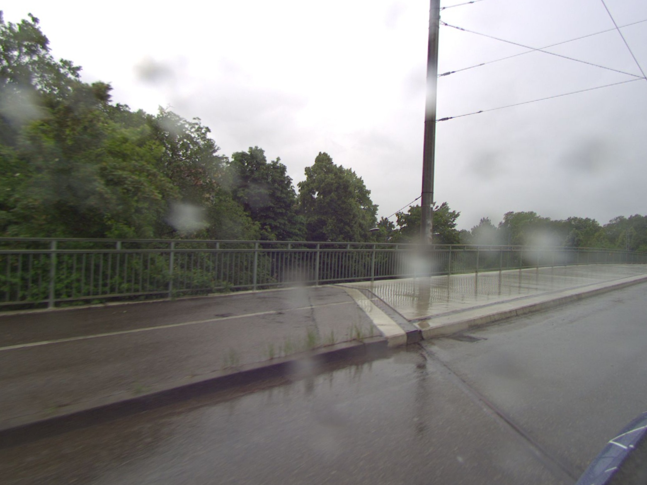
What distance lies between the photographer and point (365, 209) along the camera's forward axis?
5593 centimetres

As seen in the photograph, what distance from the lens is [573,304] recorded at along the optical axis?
35.9ft

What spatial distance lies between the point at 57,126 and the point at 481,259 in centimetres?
1649

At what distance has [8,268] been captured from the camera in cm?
714

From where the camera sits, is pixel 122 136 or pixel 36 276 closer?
pixel 36 276

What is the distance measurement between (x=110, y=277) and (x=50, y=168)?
7.31 ft

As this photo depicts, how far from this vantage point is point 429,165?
16.0 m

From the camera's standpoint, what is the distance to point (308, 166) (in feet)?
153

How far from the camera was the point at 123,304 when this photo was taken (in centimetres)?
764

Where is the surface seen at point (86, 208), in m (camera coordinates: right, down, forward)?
(-4.53, -0.63, 7.54)

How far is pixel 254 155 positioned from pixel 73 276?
1226 inches

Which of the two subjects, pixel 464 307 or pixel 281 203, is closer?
pixel 464 307

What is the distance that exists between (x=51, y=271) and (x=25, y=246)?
730 mm

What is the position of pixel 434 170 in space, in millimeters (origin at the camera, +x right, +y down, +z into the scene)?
(4225, -2630, 16011)

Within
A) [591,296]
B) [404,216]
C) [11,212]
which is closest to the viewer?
[11,212]

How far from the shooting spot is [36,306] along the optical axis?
709 centimetres

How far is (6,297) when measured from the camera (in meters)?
6.89

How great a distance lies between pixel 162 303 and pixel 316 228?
3756 centimetres

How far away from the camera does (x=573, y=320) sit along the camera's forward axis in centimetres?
865

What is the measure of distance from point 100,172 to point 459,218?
5433 centimetres

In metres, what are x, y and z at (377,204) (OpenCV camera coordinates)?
(8.81, -6.00, 68.44)

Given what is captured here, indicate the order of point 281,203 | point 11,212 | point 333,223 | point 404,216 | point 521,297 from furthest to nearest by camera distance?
point 404,216, point 333,223, point 281,203, point 521,297, point 11,212

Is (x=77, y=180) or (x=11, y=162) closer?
(x=77, y=180)
